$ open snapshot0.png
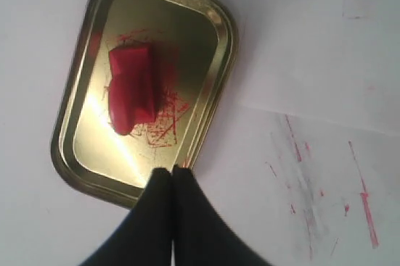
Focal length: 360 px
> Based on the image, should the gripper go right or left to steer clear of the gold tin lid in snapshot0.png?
right
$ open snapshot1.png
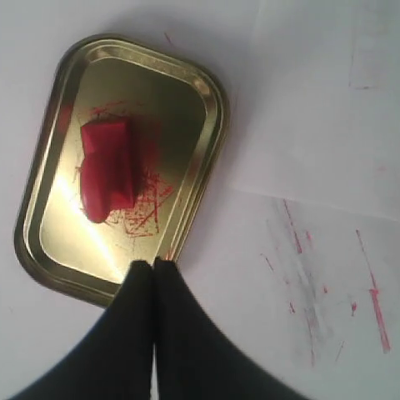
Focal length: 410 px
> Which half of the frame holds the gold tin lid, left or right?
left
